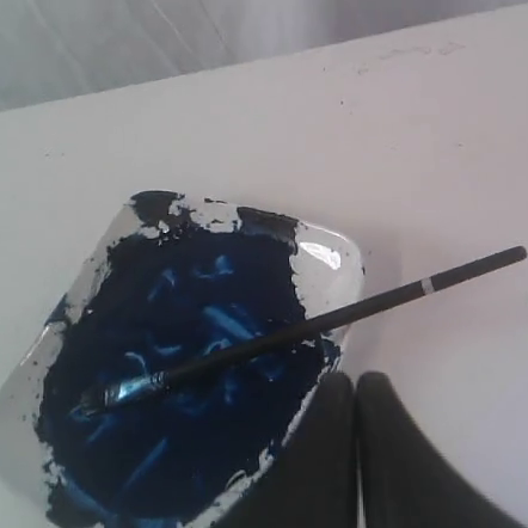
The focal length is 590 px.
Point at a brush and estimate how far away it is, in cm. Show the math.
Position in the image: (321, 324)
Opposite edges: (82, 406), (526, 257)
Size in pixels = sqrt((526 - 82)^2 + (406 - 257)^2) = 468 px
Actual size ≈ 31.2 cm
Distance from the camera = focal length * actual size / size in pixels = 590 * 31.2 / 468 = 39.3 cm
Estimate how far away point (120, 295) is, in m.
0.448
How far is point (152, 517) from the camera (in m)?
0.352
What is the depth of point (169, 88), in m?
0.587
